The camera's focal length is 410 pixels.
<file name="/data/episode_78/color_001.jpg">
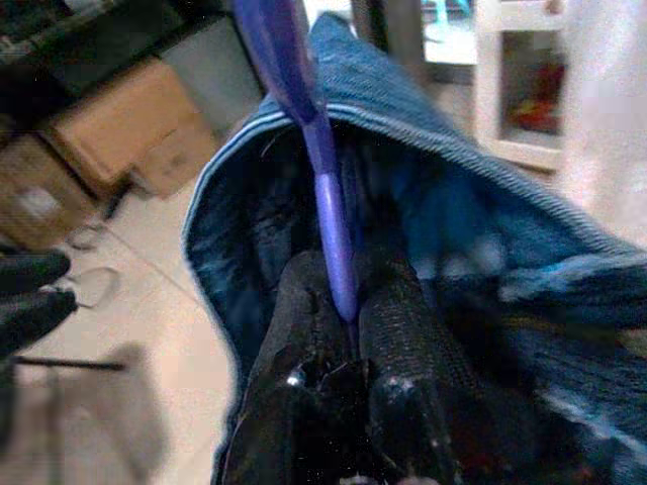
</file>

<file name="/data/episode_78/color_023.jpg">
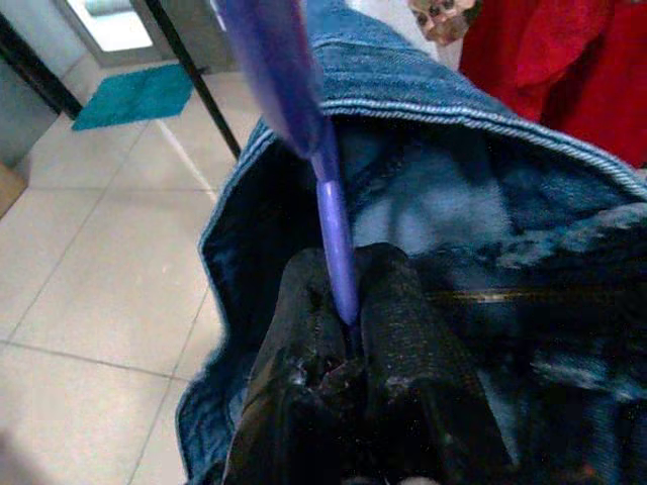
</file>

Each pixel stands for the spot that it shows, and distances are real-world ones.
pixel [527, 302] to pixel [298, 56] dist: 10.0 centimetres
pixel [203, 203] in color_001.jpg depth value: 11.6 centimetres
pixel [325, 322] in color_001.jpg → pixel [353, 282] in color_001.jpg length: 0.9 centimetres
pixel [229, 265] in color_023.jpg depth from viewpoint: 12.1 centimetres
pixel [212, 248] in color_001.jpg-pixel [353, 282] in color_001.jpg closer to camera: Pixel [353, 282] in color_001.jpg
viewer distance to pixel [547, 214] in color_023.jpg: 11.4 centimetres
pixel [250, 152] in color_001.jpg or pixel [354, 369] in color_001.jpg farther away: Pixel [250, 152] in color_001.jpg
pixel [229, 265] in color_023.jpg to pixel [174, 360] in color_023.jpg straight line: 84.5 centimetres
